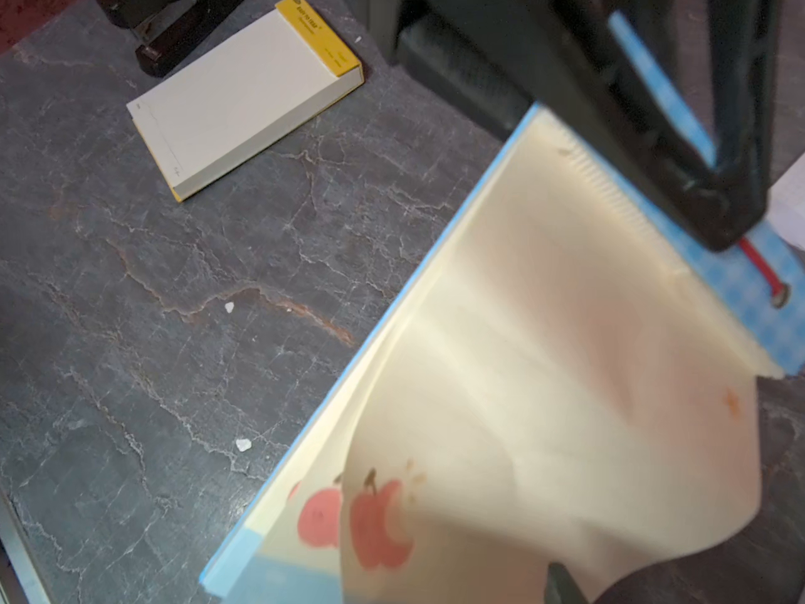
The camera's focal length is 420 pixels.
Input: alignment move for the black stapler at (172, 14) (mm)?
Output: 224 millimeters left, then 161 millimeters up
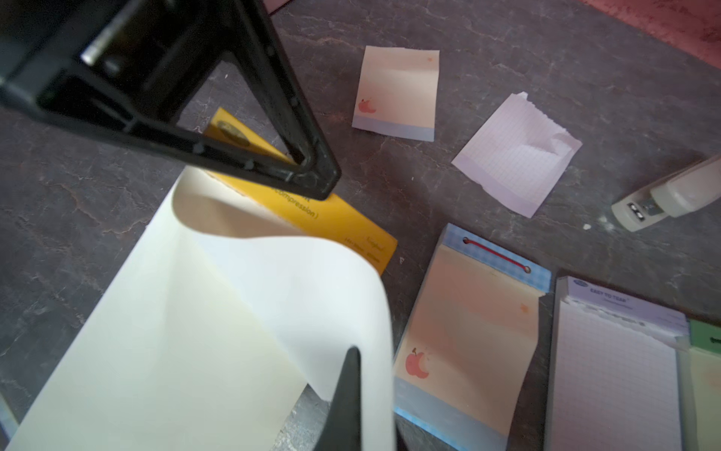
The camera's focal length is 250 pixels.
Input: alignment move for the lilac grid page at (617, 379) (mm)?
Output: 202 millimeters right, then 103 millimeters down
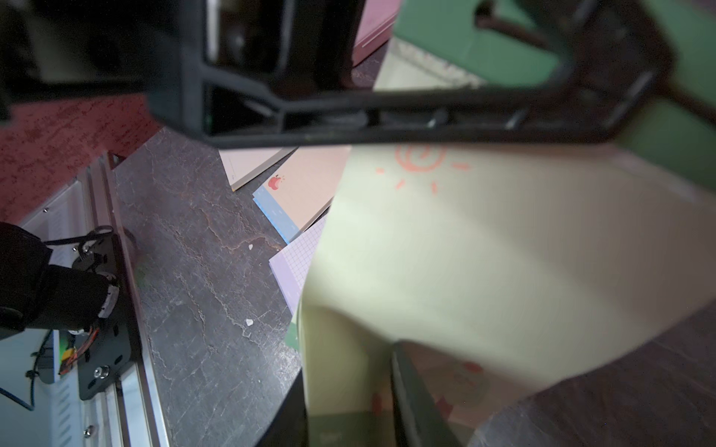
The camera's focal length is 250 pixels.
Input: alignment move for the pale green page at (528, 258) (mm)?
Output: 44 millimeters right, then 51 millimeters up
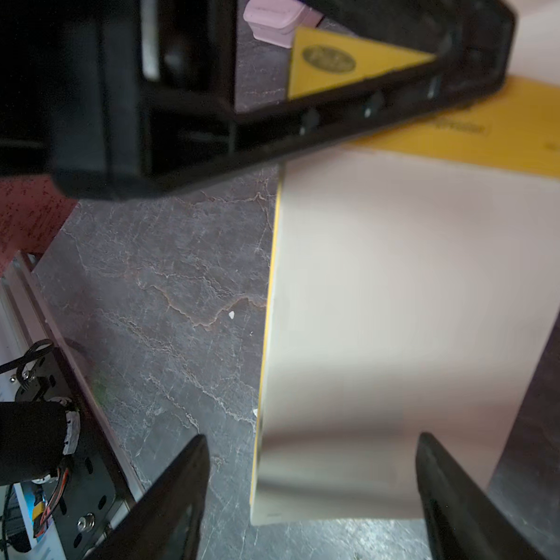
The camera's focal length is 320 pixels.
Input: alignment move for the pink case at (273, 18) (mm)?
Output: 38 millimeters left, then 165 millimeters up
